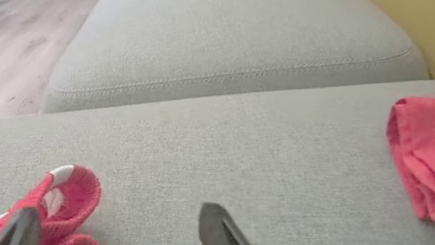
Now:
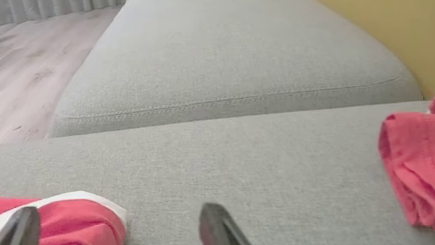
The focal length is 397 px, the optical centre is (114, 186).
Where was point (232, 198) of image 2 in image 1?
[231, 185]
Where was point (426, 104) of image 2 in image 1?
out of view
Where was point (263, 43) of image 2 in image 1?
[267, 14]
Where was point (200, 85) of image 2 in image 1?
[200, 58]
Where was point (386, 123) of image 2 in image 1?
[396, 108]
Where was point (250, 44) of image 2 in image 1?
[252, 15]
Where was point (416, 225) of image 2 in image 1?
[424, 219]
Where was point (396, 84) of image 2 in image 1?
[403, 60]
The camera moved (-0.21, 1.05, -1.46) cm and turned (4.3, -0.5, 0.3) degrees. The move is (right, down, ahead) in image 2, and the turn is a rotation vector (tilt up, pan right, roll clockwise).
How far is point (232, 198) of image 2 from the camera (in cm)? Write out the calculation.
In image 1: (231, 185)
Lens distortion: small
Corrected for the turn = (231, 185) rotated by (-4.3, 0.5, -0.3) degrees = (235, 214)
Parallax in y = 214 - 198 = 16 px
Pixels from centre = 214 - 186 = 28 px
Depth = (focal length * move down - pixels from centre * move ahead) / parallax = (397 * 1.05 - 28 * (-1.46)) / 16 = (416.85 - (-40.88)) / 16 = 457.73 / 16 = 28.6 cm
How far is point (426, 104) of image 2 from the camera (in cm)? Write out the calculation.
In image 1: out of view, so can't triangulate
Depth by eye ≈ 38.7 cm
